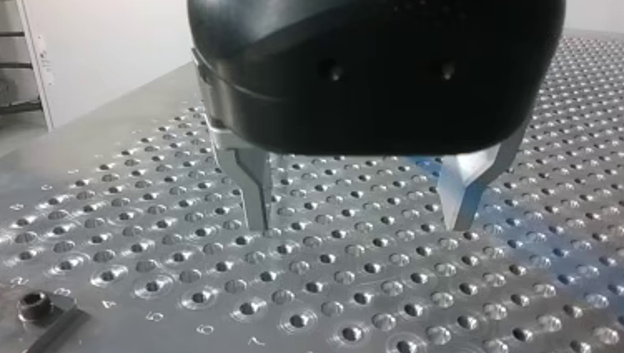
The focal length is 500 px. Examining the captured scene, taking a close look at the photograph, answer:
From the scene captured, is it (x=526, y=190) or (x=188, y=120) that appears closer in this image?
(x=526, y=190)

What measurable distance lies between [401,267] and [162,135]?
0.615 ft

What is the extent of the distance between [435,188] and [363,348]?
129mm

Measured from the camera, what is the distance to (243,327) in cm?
18.2

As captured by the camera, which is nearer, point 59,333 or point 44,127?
point 59,333

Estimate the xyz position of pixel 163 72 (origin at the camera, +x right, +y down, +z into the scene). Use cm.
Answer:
(-41.5, -29.1, 144.0)

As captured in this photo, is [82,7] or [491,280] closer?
[491,280]

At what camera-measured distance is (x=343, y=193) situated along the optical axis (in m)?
0.271

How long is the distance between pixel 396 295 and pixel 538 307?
0.182 ft

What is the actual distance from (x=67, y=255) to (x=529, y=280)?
196mm

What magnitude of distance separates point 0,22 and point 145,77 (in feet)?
2.354

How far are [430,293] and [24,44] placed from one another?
1985 millimetres

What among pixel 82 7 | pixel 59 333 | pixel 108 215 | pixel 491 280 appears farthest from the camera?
pixel 82 7

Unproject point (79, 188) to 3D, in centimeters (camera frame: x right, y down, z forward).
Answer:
(-12.0, 0.7, 26.4)

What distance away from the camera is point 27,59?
6.010ft

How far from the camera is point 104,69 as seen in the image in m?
1.494

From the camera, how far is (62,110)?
1.611 meters

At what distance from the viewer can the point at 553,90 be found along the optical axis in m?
0.443

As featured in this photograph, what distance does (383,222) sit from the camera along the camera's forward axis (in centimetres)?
25.1

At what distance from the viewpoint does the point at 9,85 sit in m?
1.884

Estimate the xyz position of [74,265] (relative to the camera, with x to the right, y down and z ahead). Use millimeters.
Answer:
(-99, 37, 211)

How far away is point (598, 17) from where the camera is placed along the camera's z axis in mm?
1061

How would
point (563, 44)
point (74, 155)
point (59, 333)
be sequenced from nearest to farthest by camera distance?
point (59, 333), point (74, 155), point (563, 44)
